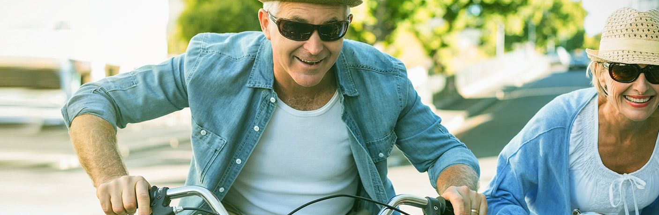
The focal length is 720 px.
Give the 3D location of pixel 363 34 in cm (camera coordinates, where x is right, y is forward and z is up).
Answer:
(95, 2054, 207)

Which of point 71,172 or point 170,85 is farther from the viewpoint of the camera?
point 71,172

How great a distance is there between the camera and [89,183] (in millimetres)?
12059

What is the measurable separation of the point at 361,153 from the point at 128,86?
917mm

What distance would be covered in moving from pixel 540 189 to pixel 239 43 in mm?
1320

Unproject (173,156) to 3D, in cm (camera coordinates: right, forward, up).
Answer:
(-358, 1631, -111)

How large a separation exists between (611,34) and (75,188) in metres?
10.7

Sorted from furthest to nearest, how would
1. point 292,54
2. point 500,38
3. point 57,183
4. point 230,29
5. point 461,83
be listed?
1. point 500,38
2. point 461,83
3. point 230,29
4. point 57,183
5. point 292,54

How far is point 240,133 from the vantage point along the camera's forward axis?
2716 millimetres

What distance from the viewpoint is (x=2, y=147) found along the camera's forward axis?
14855mm

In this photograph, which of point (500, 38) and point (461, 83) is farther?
point (500, 38)

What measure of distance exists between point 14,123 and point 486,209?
46.6ft

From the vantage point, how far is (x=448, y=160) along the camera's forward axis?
8.93ft

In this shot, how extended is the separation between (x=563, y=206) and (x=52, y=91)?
726 inches

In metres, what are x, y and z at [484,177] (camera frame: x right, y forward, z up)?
(2.53, 11.95, -1.14)

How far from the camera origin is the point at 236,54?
287 centimetres

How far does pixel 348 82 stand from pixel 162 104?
726 millimetres

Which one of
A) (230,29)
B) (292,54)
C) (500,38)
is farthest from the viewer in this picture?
(500,38)

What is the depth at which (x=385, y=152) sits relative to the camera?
9.37ft

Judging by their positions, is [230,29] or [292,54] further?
[230,29]

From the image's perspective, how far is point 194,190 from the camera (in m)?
2.17

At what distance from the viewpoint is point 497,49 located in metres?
56.0

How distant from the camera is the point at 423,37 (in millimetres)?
22279
